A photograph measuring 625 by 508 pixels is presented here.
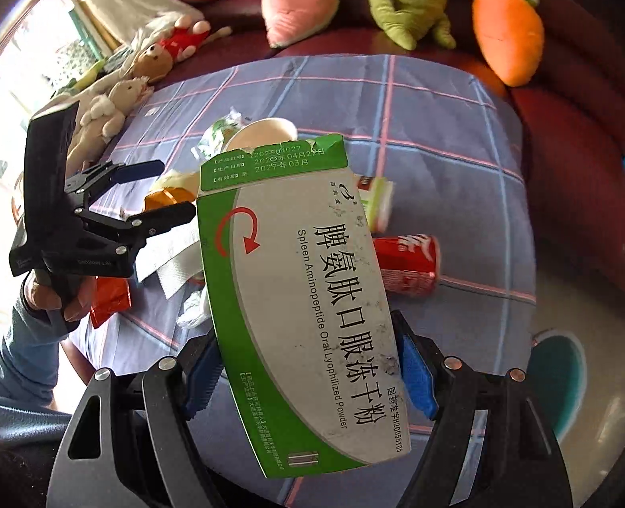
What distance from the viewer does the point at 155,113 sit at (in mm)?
449

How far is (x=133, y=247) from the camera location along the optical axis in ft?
0.428

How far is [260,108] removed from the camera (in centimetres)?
35.1

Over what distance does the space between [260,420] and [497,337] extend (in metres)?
0.232

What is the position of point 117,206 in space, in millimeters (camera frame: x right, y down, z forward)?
(-375, -90, 355)

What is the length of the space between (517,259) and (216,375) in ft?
0.969

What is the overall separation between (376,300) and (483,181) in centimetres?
25.9

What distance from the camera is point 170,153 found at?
0.363 metres

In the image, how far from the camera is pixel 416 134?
27.7 cm

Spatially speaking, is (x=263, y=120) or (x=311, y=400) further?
(x=263, y=120)

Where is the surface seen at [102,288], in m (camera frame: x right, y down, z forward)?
(-0.293, 0.048, 0.247)

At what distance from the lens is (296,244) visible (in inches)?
3.77

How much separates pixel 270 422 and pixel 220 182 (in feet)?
0.343

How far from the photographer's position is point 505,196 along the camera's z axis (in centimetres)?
22.7

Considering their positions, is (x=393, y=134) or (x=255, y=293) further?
(x=393, y=134)

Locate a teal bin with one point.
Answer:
[558, 378]

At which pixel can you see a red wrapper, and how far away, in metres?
(111, 298), 0.255 metres

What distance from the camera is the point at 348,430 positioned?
82 millimetres

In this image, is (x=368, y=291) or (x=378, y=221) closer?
(x=368, y=291)
